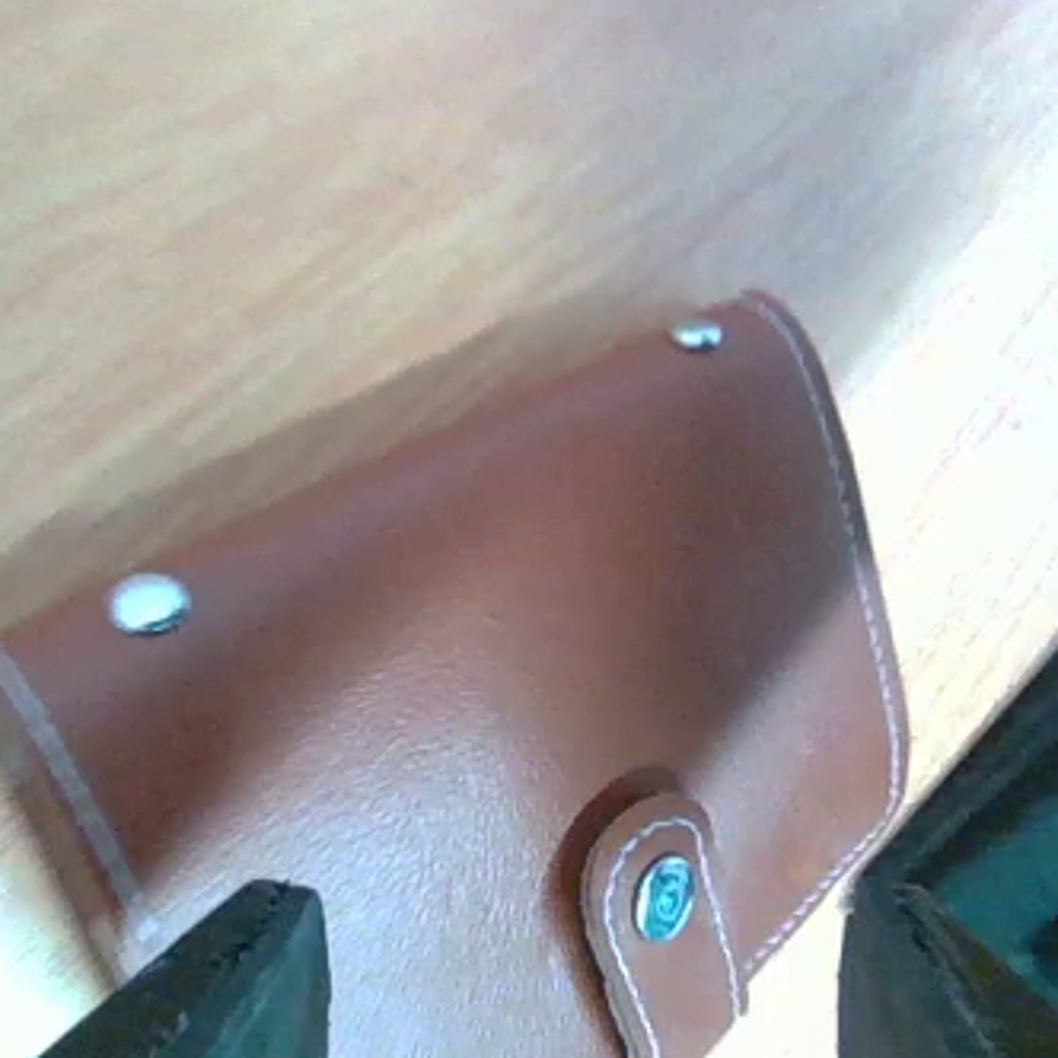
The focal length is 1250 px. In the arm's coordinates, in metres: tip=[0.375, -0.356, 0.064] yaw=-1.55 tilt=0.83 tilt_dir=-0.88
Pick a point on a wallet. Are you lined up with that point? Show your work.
Wallet: at (540, 686)
Going straight down, the gripper lands at: (378, 868)
Gap right in the picture ≈ 0.019 m
Gap up in the picture ≈ 0.017 m
Picture right, in the arm's axes = (cos(yaw), sin(yaw)) = (cos(-1.55), sin(-1.55)) = (0.021, -1.000)
Picture up, in the arm's axes = (-sin(yaw), cos(yaw)) = (1.000, 0.021)
Move = gap right · picture right + gap up · picture up = 0.019 · (0.021, -1.000) + 0.017 · (1.000, 0.021) = (0.017, -0.019) m
Target = tip + move = (0.375, -0.356) + (0.017, -0.019) = (0.392, -0.375) m
Length of the move = √(0.017² + (-0.019)²) = 0.025 m
Lined up (within 0.02 m)? 0.025 ≥ 0.02, so no
